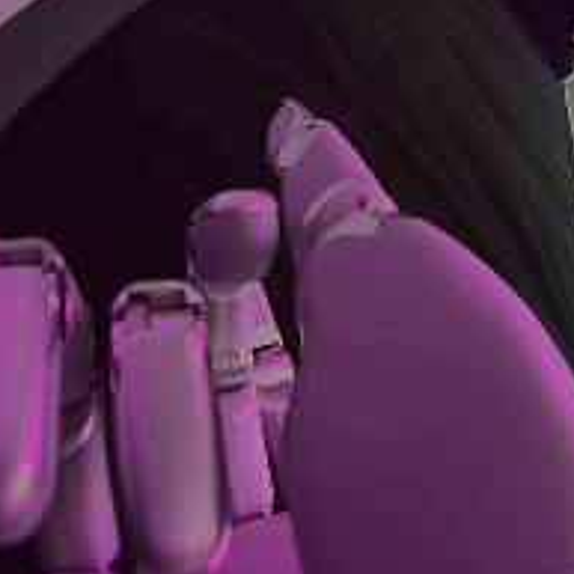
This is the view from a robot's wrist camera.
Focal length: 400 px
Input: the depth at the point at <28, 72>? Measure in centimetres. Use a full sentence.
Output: From the lens, the point at <28, 72> is about 26.9 cm away.
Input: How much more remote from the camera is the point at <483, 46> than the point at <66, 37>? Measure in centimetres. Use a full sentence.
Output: Along the optical axis, the point at <483, 46> is offset behind the point at <66, 37> by 130.1 cm.
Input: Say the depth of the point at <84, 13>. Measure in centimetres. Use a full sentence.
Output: Seen from the camera, the point at <84, 13> lies at a depth of 29.5 cm.
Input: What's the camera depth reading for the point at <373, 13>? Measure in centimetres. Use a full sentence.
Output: Measured from the camera, the point at <373, 13> is 113.7 cm away.
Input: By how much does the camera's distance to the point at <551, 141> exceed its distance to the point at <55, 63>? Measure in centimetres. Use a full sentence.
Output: The depth offset of the point at <551, 141> relative to the point at <55, 63> is 140.8 cm.
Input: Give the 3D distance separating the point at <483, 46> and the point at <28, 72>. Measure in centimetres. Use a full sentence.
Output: Measured point to point, the point at <483, 46> and the point at <28, 72> are 189.6 cm apart.
